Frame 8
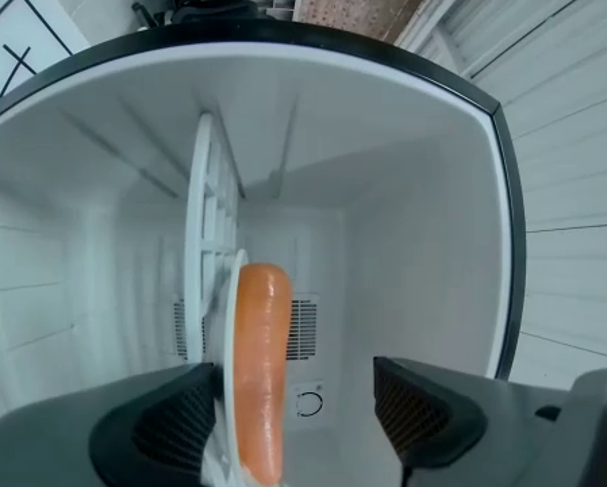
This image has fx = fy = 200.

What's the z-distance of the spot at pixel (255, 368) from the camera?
That's 4 in.
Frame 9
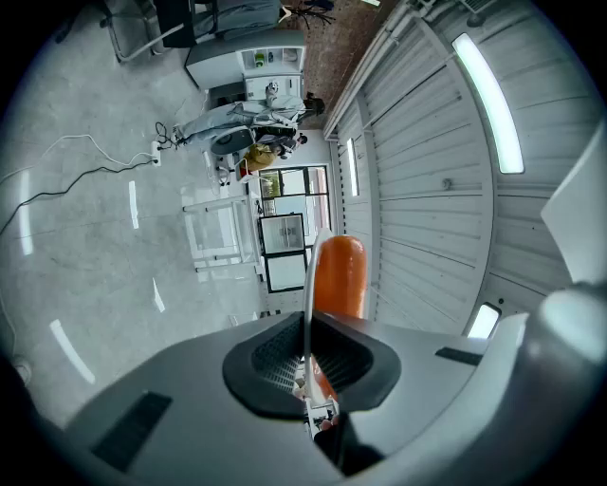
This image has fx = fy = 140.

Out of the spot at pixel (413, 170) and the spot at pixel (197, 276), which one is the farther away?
The spot at pixel (413, 170) is more distant.
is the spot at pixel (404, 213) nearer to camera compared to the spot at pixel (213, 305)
No.
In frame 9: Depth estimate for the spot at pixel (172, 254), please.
40 in, roughly.
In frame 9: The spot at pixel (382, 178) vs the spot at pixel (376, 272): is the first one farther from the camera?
No.
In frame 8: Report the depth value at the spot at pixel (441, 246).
About 5 in from the camera.
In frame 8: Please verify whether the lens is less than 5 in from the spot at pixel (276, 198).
No.
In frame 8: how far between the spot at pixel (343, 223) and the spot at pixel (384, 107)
Looks like 7 in.
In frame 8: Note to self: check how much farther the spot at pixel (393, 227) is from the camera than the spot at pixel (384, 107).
by 3 in
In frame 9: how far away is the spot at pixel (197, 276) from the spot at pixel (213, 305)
~18 in
